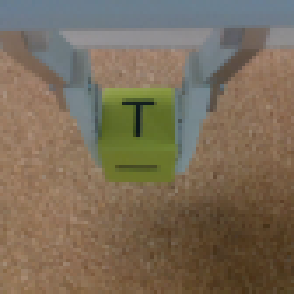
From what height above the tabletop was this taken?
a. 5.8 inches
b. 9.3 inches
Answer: b
